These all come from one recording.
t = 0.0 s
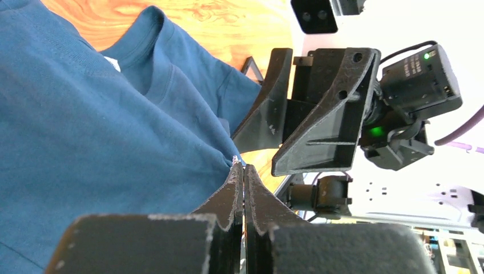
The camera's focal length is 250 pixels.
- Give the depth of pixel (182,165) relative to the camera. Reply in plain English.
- The camera depth at pixel (182,165) is 22.6 cm.
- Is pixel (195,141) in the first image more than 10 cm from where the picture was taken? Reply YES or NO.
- YES
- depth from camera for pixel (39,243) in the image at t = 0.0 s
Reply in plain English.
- In camera coordinates, pixel (39,243) in the image at t = 0.0 s has a depth of 18.6 cm.
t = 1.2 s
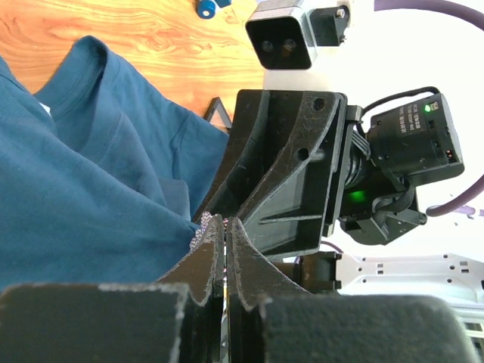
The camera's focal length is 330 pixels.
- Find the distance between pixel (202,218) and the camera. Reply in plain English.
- Pixel (202,218) is at a depth of 18.0 cm.
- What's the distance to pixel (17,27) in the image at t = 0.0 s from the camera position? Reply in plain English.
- The camera is separated from pixel (17,27) in the image at t = 0.0 s by 17.2 cm.
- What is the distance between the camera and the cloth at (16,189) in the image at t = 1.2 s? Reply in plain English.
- The distance from the camera to the cloth at (16,189) in the image at t = 1.2 s comes out to 17.5 cm.
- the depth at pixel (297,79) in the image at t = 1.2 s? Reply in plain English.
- The camera sees pixel (297,79) in the image at t = 1.2 s at a depth of 23.6 cm.
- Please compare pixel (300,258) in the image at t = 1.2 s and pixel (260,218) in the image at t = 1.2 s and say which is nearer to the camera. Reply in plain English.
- Of the two, pixel (300,258) in the image at t = 1.2 s and pixel (260,218) in the image at t = 1.2 s, the one nearest the camera is pixel (260,218) in the image at t = 1.2 s.
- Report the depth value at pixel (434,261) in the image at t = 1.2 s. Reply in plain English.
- The distance from the camera to pixel (434,261) in the image at t = 1.2 s comes out to 46.5 cm.
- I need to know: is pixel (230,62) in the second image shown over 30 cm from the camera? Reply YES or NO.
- YES
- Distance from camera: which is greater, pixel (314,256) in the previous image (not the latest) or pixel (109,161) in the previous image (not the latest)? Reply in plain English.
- Between pixel (109,161) in the previous image (not the latest) and pixel (314,256) in the previous image (not the latest), the one that lies farther from the camera is pixel (109,161) in the previous image (not the latest).
